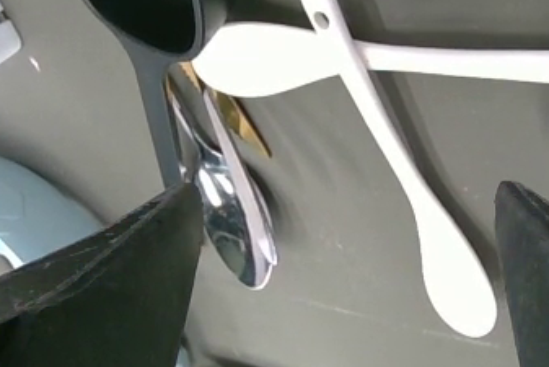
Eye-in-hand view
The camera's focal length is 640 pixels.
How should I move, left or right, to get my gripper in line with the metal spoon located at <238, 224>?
left
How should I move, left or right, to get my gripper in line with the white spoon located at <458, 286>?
right
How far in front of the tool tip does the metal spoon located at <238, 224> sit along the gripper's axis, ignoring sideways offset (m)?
0.036 m
